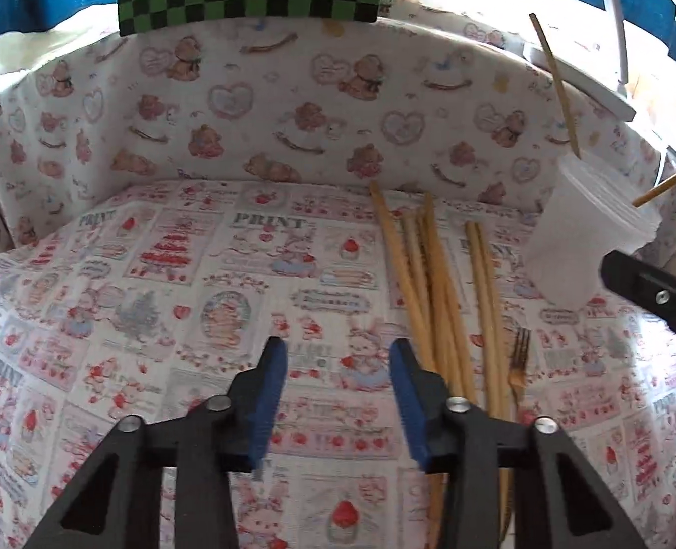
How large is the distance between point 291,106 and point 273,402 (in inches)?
7.89

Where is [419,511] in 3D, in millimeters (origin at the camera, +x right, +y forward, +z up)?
(37, 106, -108)

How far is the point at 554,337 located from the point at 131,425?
241mm

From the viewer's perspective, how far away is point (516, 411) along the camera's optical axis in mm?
142

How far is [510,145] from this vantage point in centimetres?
22.5

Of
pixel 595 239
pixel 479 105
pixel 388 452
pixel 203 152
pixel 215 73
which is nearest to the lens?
pixel 388 452

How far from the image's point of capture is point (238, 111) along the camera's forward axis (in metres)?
0.201

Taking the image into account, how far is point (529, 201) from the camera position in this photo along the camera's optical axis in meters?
0.271

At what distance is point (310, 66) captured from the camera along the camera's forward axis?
7.05 inches

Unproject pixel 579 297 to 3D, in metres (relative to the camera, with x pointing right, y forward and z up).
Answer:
(0.189, 0.187, -0.019)

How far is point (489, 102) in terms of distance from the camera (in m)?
0.197

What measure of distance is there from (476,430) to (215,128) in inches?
9.78

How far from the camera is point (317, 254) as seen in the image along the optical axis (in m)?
0.206

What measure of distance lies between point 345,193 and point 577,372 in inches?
9.12

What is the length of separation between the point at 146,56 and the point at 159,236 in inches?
5.56

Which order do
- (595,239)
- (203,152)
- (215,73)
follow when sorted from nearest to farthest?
(595,239)
(215,73)
(203,152)

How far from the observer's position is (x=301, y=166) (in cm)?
24.4

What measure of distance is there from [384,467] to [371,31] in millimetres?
254

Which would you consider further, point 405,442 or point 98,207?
point 98,207

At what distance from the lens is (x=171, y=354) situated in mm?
143

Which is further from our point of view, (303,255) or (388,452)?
(303,255)

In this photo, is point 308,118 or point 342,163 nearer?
point 308,118

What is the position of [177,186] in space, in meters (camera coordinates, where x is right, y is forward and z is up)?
(-0.141, 0.236, 0.076)
